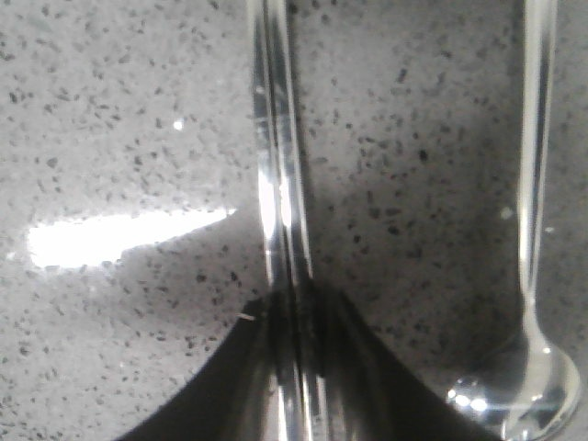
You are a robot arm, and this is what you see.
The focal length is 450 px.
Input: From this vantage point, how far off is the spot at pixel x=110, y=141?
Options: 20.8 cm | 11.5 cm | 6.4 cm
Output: 11.5 cm
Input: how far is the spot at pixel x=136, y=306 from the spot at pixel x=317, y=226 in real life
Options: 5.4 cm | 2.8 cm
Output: 5.4 cm
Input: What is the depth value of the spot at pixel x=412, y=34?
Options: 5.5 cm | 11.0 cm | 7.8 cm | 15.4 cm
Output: 11.0 cm
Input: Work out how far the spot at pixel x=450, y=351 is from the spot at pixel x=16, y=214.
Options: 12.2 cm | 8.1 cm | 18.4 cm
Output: 12.2 cm
